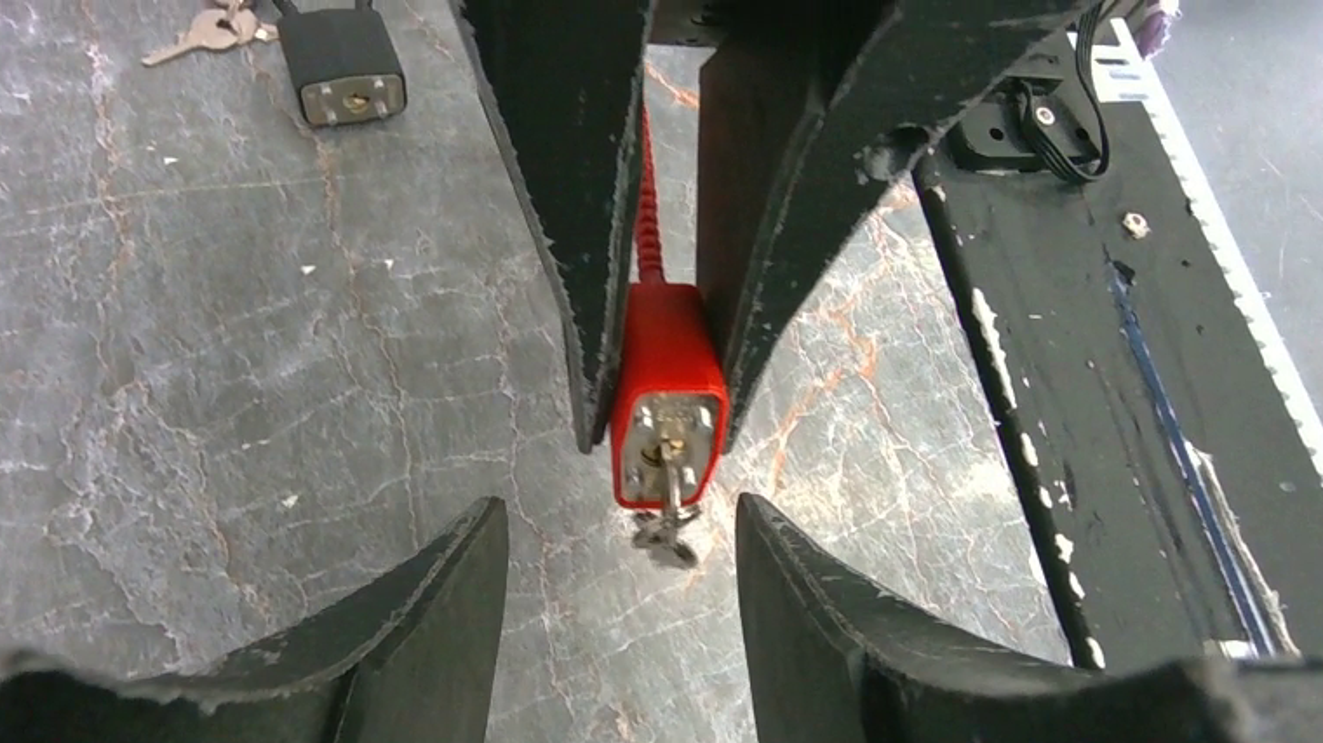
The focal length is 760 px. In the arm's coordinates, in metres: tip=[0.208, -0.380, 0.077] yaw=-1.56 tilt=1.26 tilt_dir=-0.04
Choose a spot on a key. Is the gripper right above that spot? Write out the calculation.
Key: pixel (204, 35)
Where the gripper would land: (591, 574)
Offset right in the picture: about -0.131 m
Offset up in the picture: about 0.174 m
Picture right, in the arm's axes = (cos(yaw), sin(yaw)) = (cos(-1.56), sin(-1.56)) = (0.011, -1.000)
Picture up, in the arm's axes = (-sin(yaw), cos(yaw)) = (1.000, 0.011)
Move = offset right * picture right + offset up * picture up = -0.131 * (0.011, -1.000) + 0.174 * (1.000, 0.011) = (0.173, 0.133) m
Target = tip + move = (0.208, -0.380) + (0.173, 0.133) = (0.381, -0.247) m
Distance to move = sqrt(0.173^2 + 0.133^2) = 0.218 m
Lined up (within 0.02 m)? 0.218 >= 0.02, so no
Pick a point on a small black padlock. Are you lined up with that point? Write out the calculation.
Small black padlock: pixel (343, 61)
Where the gripper would land: (591, 574)
Offset right in the picture: about -0.080 m
Offset up in the picture: about 0.153 m
Picture right, in the arm's axes = (cos(yaw), sin(yaw)) = (cos(-1.56), sin(-1.56)) = (0.011, -1.000)
Picture up, in the arm's axes = (-sin(yaw), cos(yaw)) = (1.000, 0.011)
Move = offset right * picture right + offset up * picture up = -0.080 * (0.011, -1.000) + 0.153 * (1.000, 0.011) = (0.152, 0.082) m
Target = tip + move = (0.208, -0.380) + (0.152, 0.082) = (0.360, -0.298) m
Distance to move = sqrt(0.152^2 + 0.082^2) = 0.173 m
Lined up (within 0.02 m)? 0.173 >= 0.02, so no
